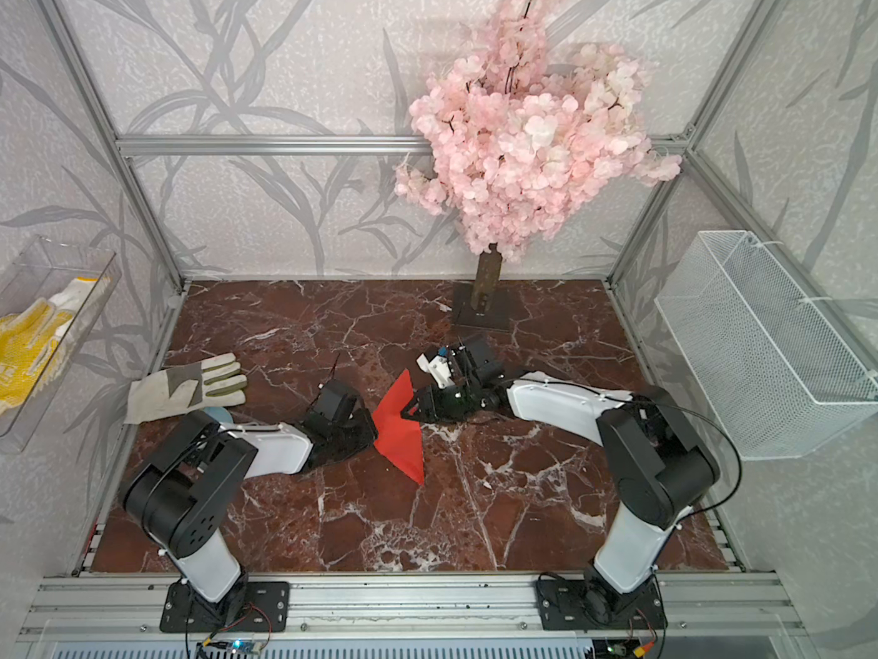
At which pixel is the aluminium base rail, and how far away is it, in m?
(64, 608), 0.769 m
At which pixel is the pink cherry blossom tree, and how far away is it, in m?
(523, 141), 0.610 m
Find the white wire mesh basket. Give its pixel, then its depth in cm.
(775, 370), 63.5 cm
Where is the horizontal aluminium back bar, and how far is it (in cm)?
(132, 146), 95.4 cm
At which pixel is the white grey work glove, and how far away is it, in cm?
(217, 381), 101.9 cm
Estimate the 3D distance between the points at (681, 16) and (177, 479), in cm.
107.0
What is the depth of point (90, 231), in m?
0.915
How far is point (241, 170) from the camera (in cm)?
102.9
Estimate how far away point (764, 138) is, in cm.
80.6
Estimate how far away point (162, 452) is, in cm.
49.5
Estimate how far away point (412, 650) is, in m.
0.716
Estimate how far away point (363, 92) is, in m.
0.908
